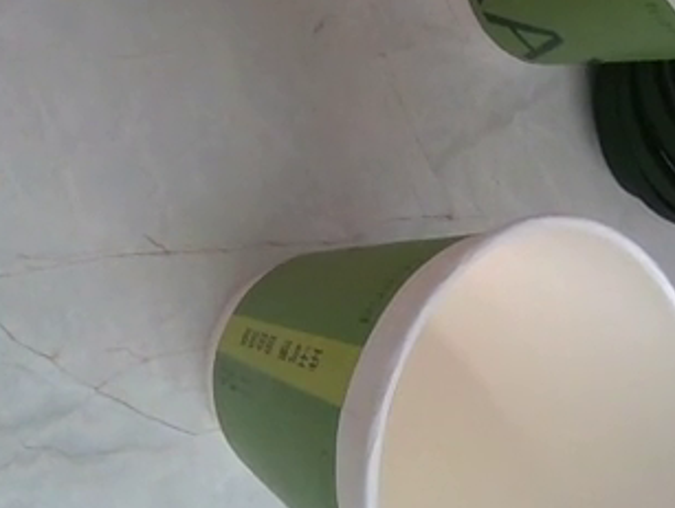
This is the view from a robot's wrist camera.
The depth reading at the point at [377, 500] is 147 mm.
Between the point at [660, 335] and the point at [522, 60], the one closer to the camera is the point at [660, 335].
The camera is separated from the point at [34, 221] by 223 mm.
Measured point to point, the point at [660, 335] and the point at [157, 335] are 130 mm apart.
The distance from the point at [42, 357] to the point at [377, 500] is 114 mm.
